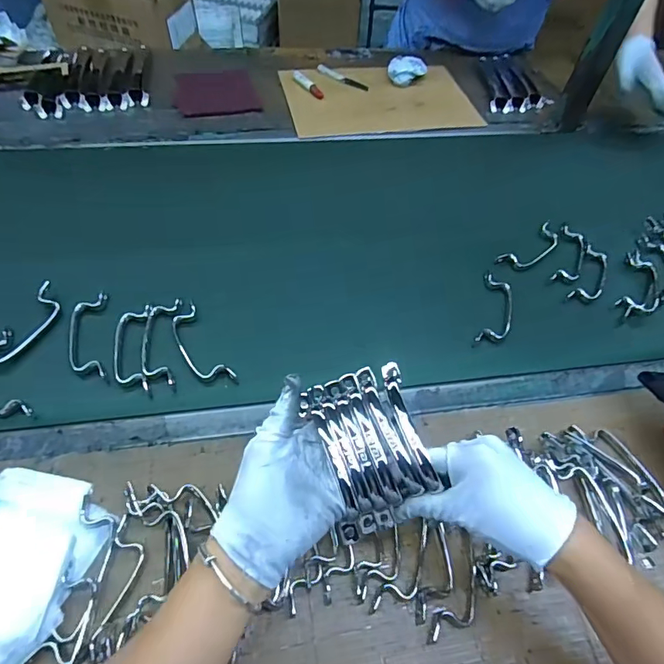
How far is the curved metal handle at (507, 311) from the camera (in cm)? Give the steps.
Edges: (489, 270), (478, 343)
Real size ≈ 9.8 cm
Size in the image = √((489 - 478)² + (343 - 270)²) = 74 px
Focal length ≈ 460 px
Distance from the camera = focal length · real size / size in the image = 460 · 9.8 / 74 = 60.9 cm
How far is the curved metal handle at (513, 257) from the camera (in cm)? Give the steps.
Edges: (494, 263), (549, 223)
Real size ≈ 10.2 cm
Size in the image = √((549 - 494)² + (263 - 223)²) = 68 px
Distance from the camera = focal length · real size / size in the image = 460 · 10.2 / 68 = 69.0 cm
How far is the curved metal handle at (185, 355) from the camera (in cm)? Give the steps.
Edges: (189, 303), (237, 383)
Real size ≈ 11.0 cm
Size in the image = √((237 - 189)² + (383 - 303)²) = 93 px
Distance from the camera = focal length · real size / size in the image = 460 · 11.0 / 93 = 54.4 cm
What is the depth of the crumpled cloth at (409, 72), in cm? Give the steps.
Edges: (387, 71), (427, 71)
Real size ≈ 8.5 cm
Size in the image = 427 - 387 = 40 px
Distance from the camera = focal length · real size / size in the image = 460 · 8.5 / 40 = 97.8 cm
